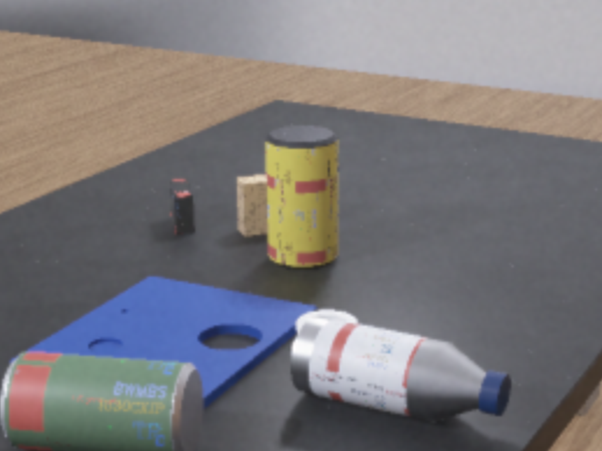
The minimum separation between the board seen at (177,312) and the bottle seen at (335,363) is 5.4 centimetres.
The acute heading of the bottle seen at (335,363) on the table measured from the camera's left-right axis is 28°.
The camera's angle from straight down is 71°.
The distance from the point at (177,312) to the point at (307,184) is 17.7 centimetres.
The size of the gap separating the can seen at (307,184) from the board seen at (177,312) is 8.5 centimetres.
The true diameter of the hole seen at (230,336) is 5.2 centimetres.
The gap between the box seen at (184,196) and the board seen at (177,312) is 13.5 centimetres.
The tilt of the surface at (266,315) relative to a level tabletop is 0°.
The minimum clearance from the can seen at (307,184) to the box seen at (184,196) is 9.9 centimetres.
